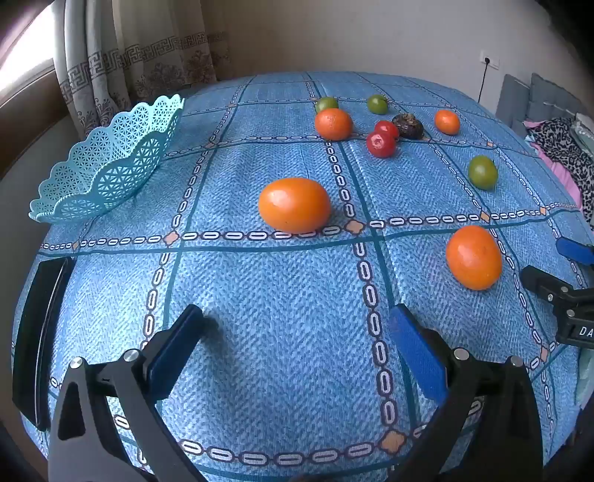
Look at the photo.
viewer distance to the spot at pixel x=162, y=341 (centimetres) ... 7.3
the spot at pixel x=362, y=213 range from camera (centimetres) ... 15.5
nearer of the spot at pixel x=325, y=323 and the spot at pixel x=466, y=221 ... spot at pixel x=325, y=323
